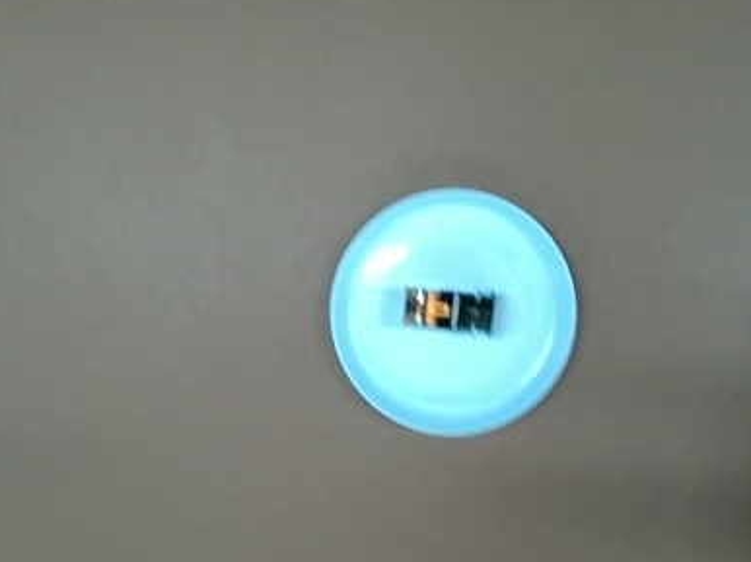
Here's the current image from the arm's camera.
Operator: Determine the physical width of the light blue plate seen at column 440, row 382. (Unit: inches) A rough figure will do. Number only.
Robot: 7
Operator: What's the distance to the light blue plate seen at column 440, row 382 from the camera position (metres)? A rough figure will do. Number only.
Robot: 0.59
